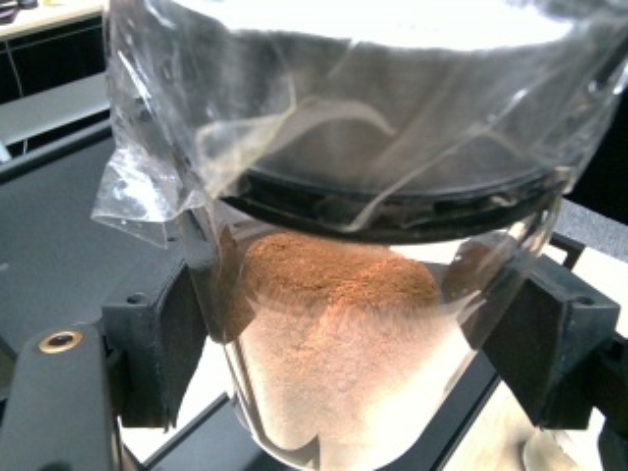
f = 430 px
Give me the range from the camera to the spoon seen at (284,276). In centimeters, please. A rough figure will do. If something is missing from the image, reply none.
none
How far is pixel (534,360) from me, looking through this camera? In centimeters, please. A rough figure will do.
approx. 8 centimetres
Estimate how far from the lens the jar seen at (348,324) is. In centimeters, please. A rough figure will do. If something is missing from the image, reply none.
approx. 7 centimetres
